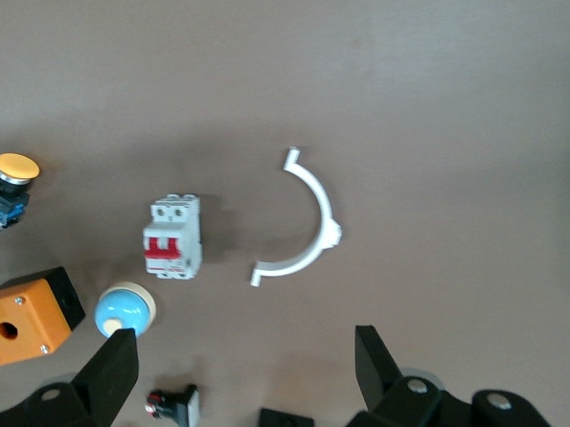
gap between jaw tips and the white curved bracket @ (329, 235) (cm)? 22.5
